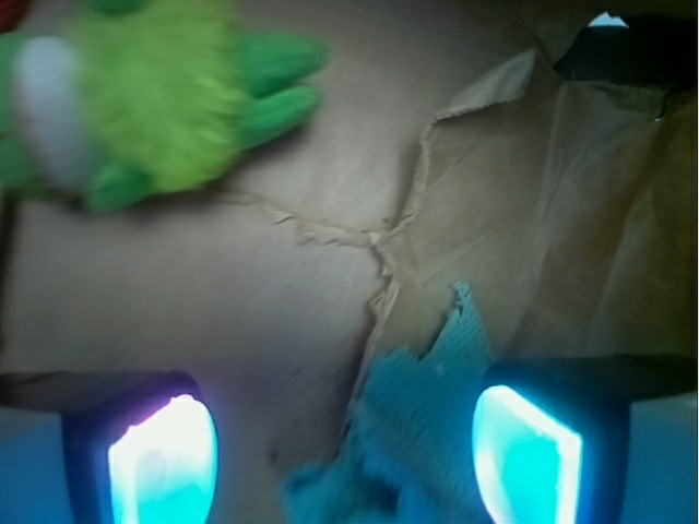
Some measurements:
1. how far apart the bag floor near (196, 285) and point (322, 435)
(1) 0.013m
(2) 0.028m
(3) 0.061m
(3)
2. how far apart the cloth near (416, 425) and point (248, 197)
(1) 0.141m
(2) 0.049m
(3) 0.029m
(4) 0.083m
(4)
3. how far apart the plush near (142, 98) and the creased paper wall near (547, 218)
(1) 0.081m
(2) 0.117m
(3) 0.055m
(2)
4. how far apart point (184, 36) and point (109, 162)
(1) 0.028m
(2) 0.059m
(1)
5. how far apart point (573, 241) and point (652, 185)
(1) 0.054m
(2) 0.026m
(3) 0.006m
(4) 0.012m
(2)
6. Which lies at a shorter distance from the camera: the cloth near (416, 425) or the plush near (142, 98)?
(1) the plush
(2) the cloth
(1)
